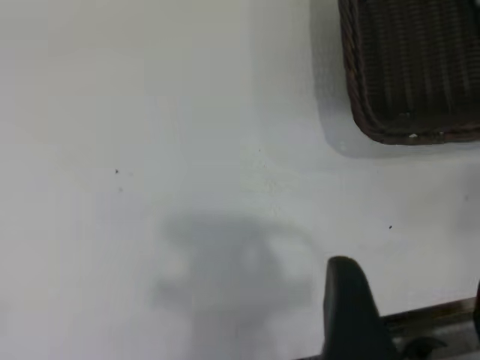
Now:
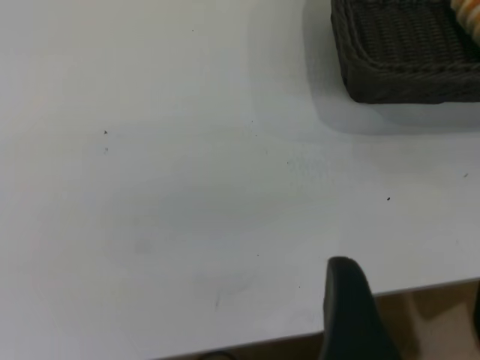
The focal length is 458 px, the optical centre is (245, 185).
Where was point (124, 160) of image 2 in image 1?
[137, 202]
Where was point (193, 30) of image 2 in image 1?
[190, 38]
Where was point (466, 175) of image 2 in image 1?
[468, 198]
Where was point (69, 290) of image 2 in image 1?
[107, 331]
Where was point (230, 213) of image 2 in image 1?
[242, 251]
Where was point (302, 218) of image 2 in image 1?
[309, 252]
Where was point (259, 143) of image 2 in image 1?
[266, 175]
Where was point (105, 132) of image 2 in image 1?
[114, 172]
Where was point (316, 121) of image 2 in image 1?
[324, 145]
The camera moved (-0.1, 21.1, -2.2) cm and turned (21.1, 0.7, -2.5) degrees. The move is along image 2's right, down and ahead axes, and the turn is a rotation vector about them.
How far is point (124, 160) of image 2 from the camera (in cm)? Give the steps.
Same point in image 1: (137, 202)
Lens distortion: small
Without the rotation = (137, 202) rotated by (-21.1, -0.7, 2.5) degrees = (117, 376)
Parallax in y = 376 - 160 = 216 px
Pixels from centre = 376 - 185 = 191 px
Depth = (focal length * move down - pixels from centre * move ahead) / parallax = (458 * 21.1 - 191 * (-2.2)) / 216 = (9663.8 - (-420.2)) / 216 = 10084 / 216 = 46.7 cm
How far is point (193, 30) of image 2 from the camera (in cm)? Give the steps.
Same point in image 1: (190, 38)
Lens distortion: small
Without the rotation = (190, 38) rotated by (-21.1, -0.7, 2.5) degrees = (190, 209)
Parallax in y = 209 - 30 = 179 px
Pixels from centre = 209 - 185 = 24 px
Depth = (focal length * move down - pixels from centre * move ahead) / parallax = (458 * 21.1 - 24 * (-2.2)) / 179 = (9663.8 - (-52.8)) / 179 = 9716.6 / 179 = 54.3 cm
